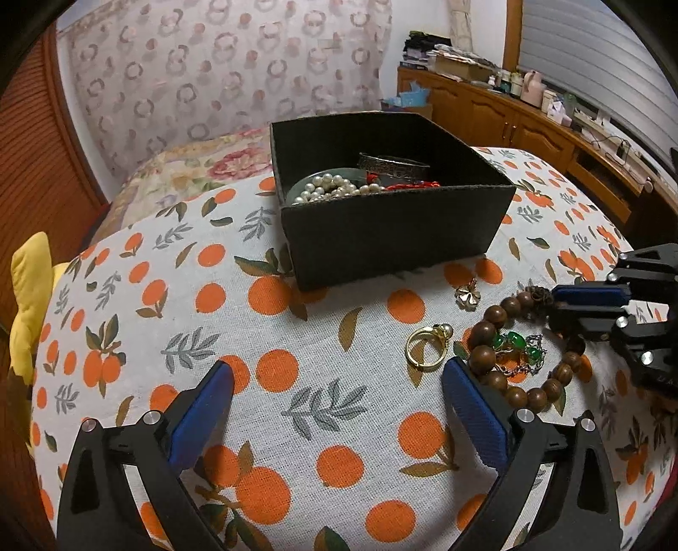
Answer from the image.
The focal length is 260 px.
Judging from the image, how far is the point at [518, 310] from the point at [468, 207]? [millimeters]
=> 65
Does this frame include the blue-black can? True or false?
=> false
